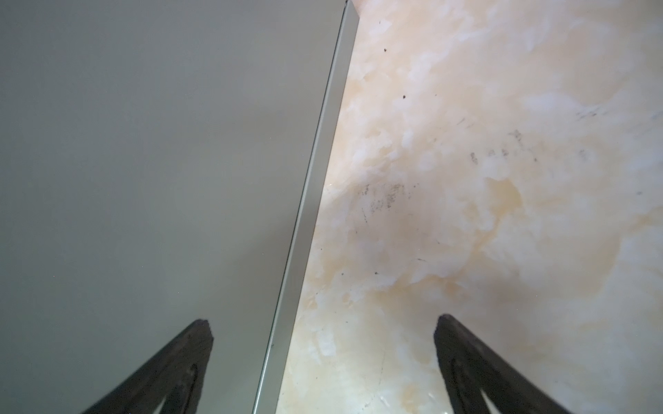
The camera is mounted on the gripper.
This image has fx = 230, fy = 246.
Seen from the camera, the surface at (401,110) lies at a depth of 17.2 cm.
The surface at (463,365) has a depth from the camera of 7.8 cm.
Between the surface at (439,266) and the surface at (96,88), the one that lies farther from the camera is the surface at (439,266).
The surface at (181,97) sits 10.6 cm from the camera.
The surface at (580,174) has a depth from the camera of 10.9 cm.
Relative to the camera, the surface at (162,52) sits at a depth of 9.9 cm.
